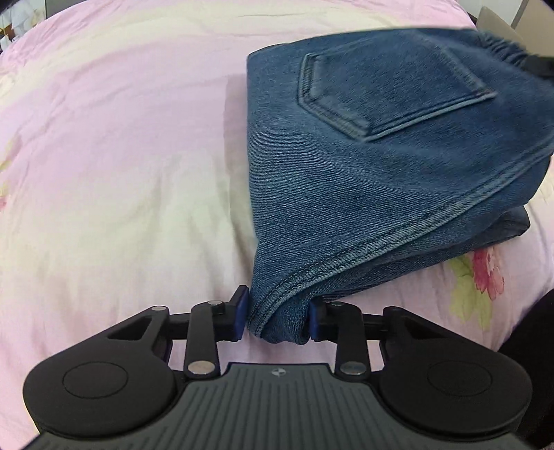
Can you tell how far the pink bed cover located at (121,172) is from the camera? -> 17.6cm
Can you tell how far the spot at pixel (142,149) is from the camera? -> 18.6cm
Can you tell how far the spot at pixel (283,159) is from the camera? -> 14.2cm
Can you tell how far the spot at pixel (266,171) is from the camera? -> 14.4cm
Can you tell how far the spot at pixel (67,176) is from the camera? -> 16.9cm
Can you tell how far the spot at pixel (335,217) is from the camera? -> 11.8cm
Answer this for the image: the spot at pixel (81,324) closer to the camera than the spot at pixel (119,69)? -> yes
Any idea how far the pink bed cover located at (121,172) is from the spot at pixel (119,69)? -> 19.3cm
